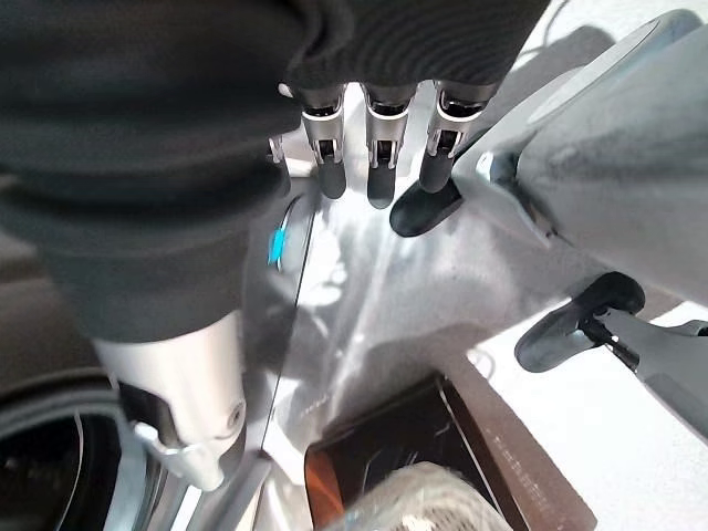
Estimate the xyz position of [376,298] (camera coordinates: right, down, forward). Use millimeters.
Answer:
(70, 28, 615)

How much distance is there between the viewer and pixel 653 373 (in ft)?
1.156

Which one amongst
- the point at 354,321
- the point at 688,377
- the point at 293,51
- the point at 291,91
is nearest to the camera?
the point at 293,51

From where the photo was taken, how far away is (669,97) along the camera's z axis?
0.277 feet

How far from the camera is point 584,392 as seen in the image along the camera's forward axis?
23.62 inches

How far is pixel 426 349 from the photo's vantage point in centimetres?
62.4

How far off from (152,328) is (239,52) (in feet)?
0.152

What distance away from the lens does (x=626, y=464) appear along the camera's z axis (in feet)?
2.044

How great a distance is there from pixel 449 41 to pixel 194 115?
52 mm

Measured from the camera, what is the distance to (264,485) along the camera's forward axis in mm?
785

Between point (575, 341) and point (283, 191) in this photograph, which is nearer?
point (283, 191)

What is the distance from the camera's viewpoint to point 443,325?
1.996 feet

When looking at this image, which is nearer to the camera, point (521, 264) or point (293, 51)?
point (293, 51)

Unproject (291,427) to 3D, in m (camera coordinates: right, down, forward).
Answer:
(-0.095, 0.300, 0.723)

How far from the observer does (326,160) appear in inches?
6.33

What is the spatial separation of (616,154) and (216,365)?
4.72 inches

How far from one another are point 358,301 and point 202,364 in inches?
21.88

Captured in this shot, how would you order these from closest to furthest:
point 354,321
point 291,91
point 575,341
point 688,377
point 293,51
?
1. point 293,51
2. point 291,91
3. point 688,377
4. point 575,341
5. point 354,321

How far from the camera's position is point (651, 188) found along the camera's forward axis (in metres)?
0.087

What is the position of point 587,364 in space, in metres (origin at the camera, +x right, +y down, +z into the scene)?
(0.420, 0.138, 0.588)

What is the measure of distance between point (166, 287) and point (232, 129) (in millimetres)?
28

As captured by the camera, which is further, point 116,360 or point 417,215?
point 417,215

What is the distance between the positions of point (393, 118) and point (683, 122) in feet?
0.288
